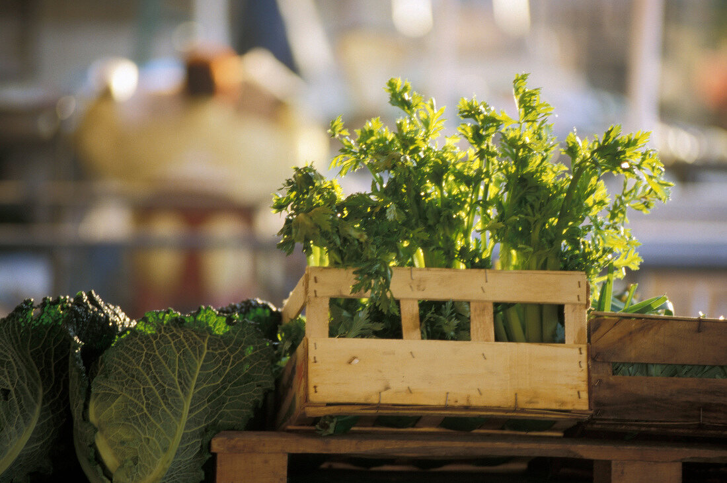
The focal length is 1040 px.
- What is the real-world size of the wooden plank near x=443, y=412 at its longest?
A: 0.34m
B: 0.20m
- A
- How far is the wooden slat crate near x=437, y=360 located from the wooden plank near x=443, y=412?
A: 0.06m
B: 0.03m
C: 0.04m
- A
- What is the depth value of the wooden slat crate near x=437, y=360?
A: 0.37m
B: 0.68m
C: 0.20m
D: 1.23m
- D
- At what distance from the camera does the wooden plank near x=443, y=412 appear?
A: 2.44m
B: 1.23m
- B
